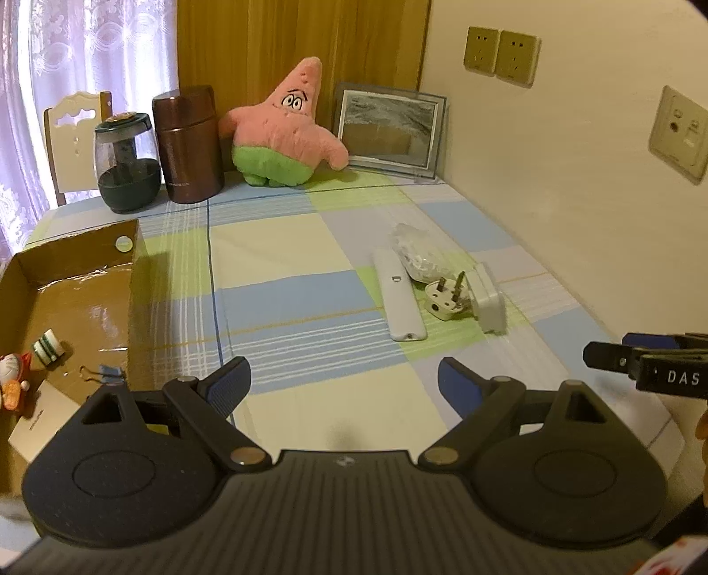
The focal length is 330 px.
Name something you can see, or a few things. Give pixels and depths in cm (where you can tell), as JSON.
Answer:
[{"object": "cardboard box", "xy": [80, 283], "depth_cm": 34.1}, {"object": "clear bag", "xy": [414, 252]}, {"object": "checked desk", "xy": [288, 248], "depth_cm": 43.4}, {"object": "white adapter", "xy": [487, 301], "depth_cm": 30.8}, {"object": "white plug", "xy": [445, 301], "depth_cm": 35.1}, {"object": "small figurine", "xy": [11, 376]}]

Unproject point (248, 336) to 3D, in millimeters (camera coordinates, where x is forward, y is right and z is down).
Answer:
(321, -97, 56)

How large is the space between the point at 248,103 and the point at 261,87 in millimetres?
38

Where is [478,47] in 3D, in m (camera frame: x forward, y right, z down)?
(0.442, 0.237, -0.415)

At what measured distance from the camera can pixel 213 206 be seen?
0.508 metres

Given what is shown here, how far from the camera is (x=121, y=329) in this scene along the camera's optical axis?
0.987 ft

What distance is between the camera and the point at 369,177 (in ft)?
2.019

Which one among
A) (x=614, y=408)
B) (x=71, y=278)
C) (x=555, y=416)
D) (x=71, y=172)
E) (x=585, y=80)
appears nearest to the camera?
(x=555, y=416)

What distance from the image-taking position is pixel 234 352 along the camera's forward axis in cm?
30.5

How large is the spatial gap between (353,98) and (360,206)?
0.786ft

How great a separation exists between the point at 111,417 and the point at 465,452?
0.095 m

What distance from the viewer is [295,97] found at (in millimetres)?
510

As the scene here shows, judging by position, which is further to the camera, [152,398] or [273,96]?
[273,96]

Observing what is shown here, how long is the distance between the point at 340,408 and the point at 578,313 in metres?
0.351

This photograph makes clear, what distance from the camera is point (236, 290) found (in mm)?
369

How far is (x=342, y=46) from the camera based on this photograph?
52.4 cm

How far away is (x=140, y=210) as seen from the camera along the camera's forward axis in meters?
0.494

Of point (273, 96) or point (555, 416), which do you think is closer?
point (555, 416)
